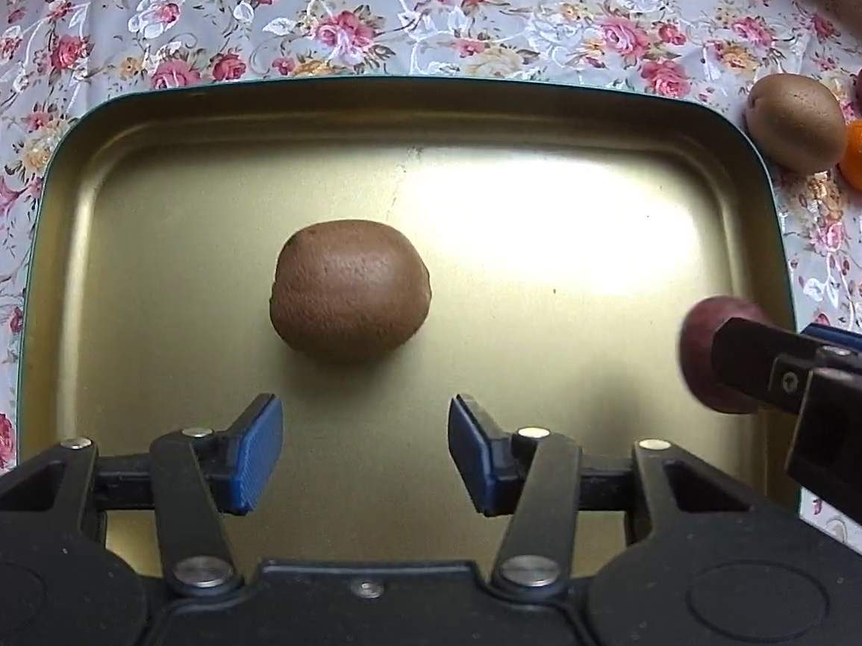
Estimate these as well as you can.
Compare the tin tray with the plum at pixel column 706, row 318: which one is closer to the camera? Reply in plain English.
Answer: The plum is the nearer one.
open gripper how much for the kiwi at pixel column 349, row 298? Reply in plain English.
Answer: Just about 5.4 centimetres.
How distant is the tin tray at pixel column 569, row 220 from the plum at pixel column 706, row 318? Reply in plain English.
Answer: I'd say 9.0 centimetres.
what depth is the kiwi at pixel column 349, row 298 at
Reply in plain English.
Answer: It's about 18.0 centimetres away.
